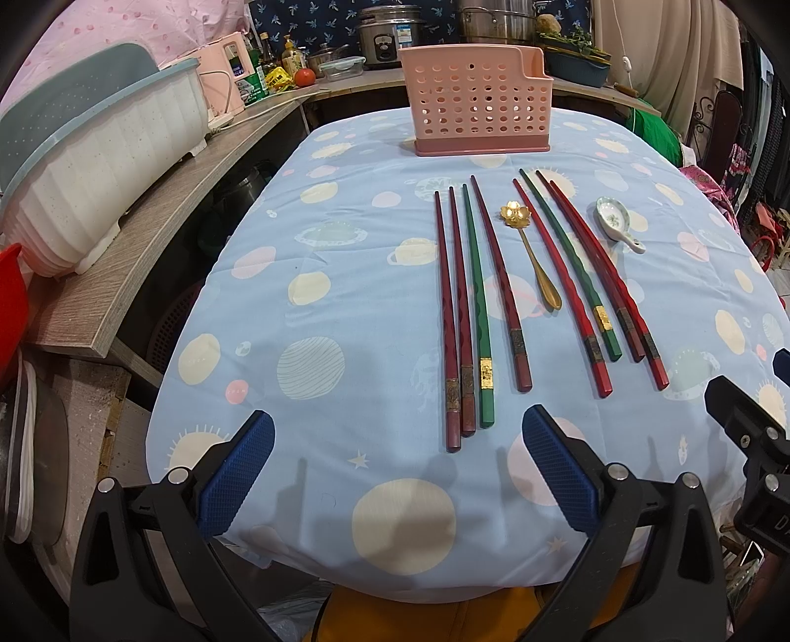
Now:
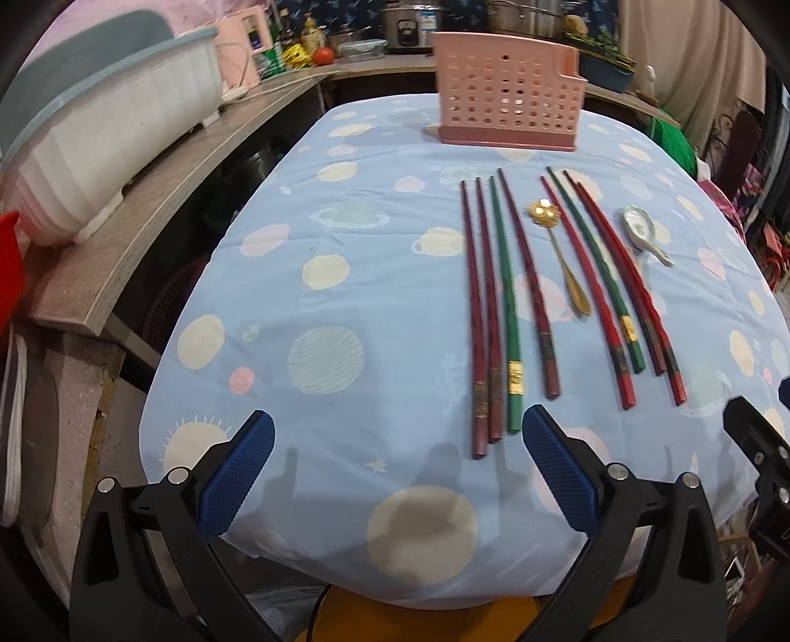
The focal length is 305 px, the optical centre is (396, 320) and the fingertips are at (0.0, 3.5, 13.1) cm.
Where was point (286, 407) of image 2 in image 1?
[277, 413]
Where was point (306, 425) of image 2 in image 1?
[295, 428]
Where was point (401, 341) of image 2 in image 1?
[379, 347]
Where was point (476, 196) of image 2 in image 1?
[449, 205]
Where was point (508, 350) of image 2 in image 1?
[479, 348]
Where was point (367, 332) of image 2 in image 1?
[348, 340]
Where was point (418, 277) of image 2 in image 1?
[394, 286]
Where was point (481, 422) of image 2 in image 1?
[454, 417]
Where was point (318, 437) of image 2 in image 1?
[306, 438]
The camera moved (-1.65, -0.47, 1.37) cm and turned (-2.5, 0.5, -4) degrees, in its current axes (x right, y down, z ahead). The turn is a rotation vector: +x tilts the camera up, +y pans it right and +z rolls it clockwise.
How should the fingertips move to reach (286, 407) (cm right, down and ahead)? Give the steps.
In image 1: (277, 413)
Lens distortion: too large to triangulate
Estimated depth ~ 16.0 cm
Right of the camera ~ -6.2 cm
Down from the camera ~ 5.0 cm
From the fingertips = (right, down, depth) - fingertips = (-6.2, 5.0, 16.0) - (0.0, 3.5, 13.1) = (-6.2, 1.5, 2.9) cm
Between the fingers? no
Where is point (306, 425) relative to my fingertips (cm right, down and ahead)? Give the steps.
In image 1: (295, 428)
Lens distortion: too large to triangulate
Estimated depth ~ 15.3 cm
Right of the camera ~ -4.8 cm
Down from the camera ~ 5.7 cm
From the fingertips = (right, down, depth) - fingertips = (-4.8, 5.7, 15.3) - (0.0, 3.5, 13.1) = (-4.8, 2.2, 2.2) cm
Between the fingers? no
